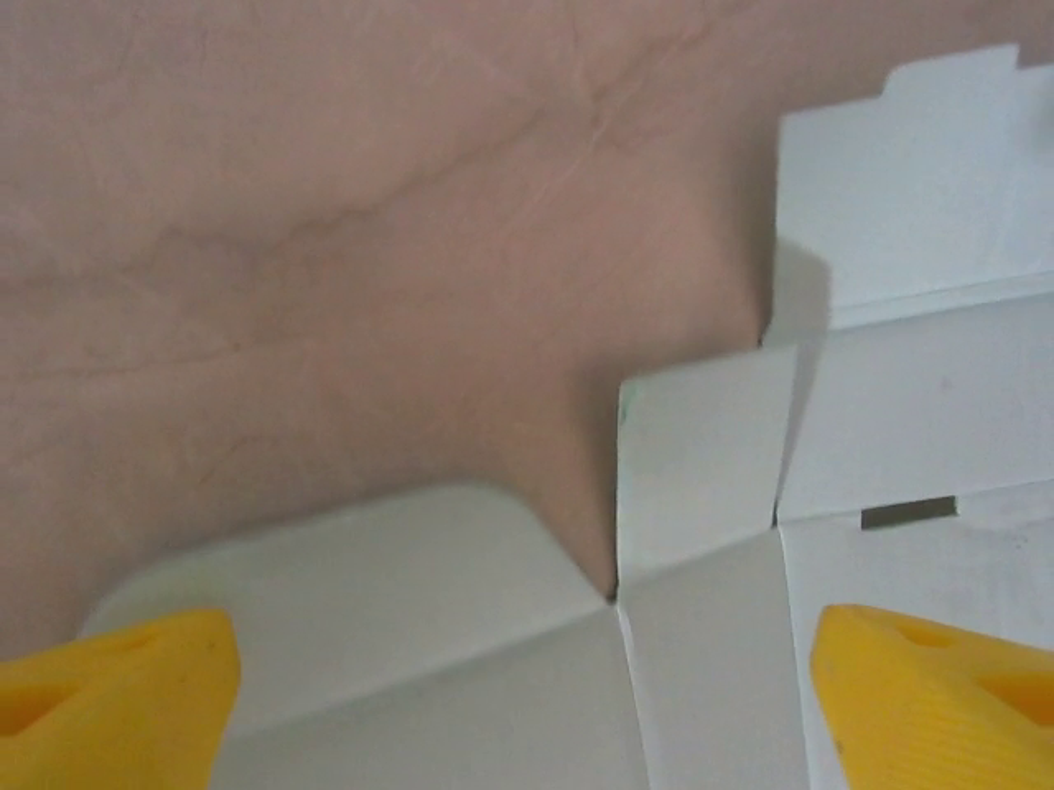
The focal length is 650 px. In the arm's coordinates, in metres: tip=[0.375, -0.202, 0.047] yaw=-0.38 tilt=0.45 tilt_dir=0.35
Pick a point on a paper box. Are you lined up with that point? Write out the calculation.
Paper box: pixel (430, 649)
Going straight down, the gripper lands at: (470, 566)
Error right in the picture ~ -0.008 m
Error up in the picture ~ -0.015 m
Picture right, in the arm's axes = (cos(yaw), sin(yaw)) = (cos(-0.38), sin(-0.38)) = (0.929, -0.371)
Picture up, in the arm's axes = (-sin(yaw), cos(yaw)) = (0.371, 0.929)
Move = error right * picture right + error up * picture up = -0.008 * (0.929, -0.371) + (-0.015) * (0.371, 0.929) = (-0.013, -0.011) m
Goal = tip + move = (0.375, -0.202) + (-0.013, -0.011) = (0.362, -0.213) m
Length of the move = sqrt((-0.013)**2 + (-0.011)**2) = 0.017 m
Lined up (within 0.02 m)? 0.017 < 0.02, so yes
